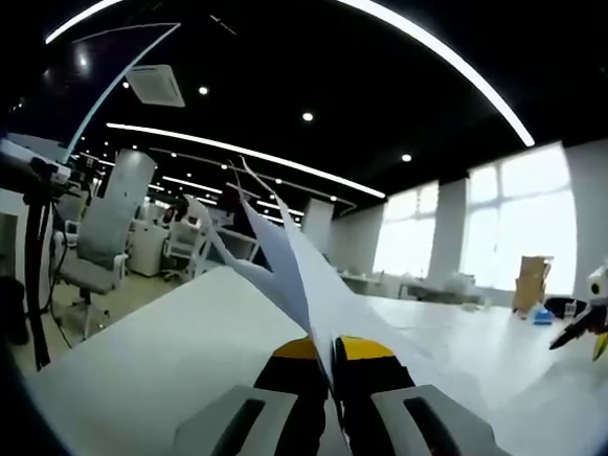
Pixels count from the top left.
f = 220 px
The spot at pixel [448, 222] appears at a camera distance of 288 centimeters.
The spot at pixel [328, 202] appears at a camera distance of 628 centimeters.
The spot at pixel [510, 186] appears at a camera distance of 186 centimeters.
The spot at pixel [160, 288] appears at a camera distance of 253 centimeters.
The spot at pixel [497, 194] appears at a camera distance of 206 centimeters.
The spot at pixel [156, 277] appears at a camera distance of 294 centimeters.
